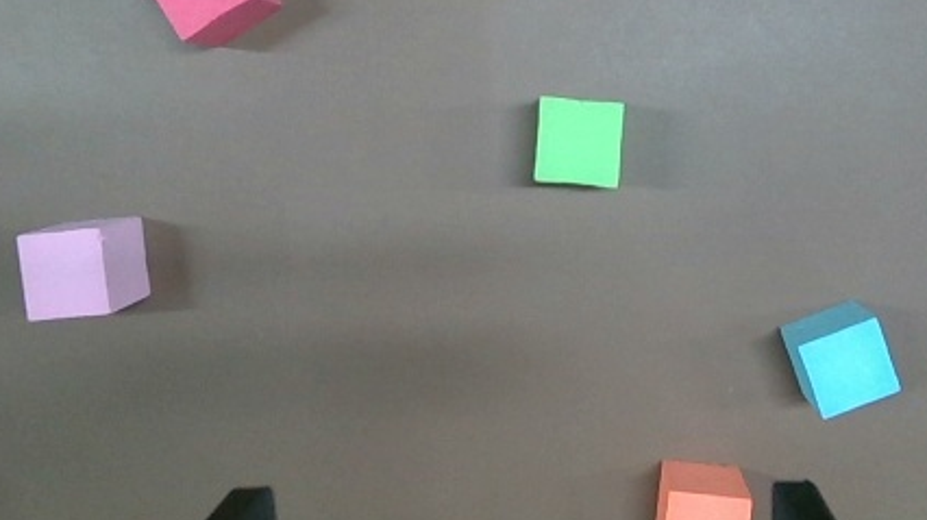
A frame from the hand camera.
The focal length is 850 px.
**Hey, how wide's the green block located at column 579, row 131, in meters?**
The green block located at column 579, row 131: about 0.058 m.

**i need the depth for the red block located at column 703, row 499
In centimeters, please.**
Maybe 61.6 cm.

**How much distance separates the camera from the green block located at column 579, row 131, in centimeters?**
Maybe 59.2 cm.

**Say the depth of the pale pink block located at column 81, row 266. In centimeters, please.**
Roughly 58.3 cm.

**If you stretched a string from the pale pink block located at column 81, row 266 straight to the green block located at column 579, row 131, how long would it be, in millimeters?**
Straight line: 360 mm.

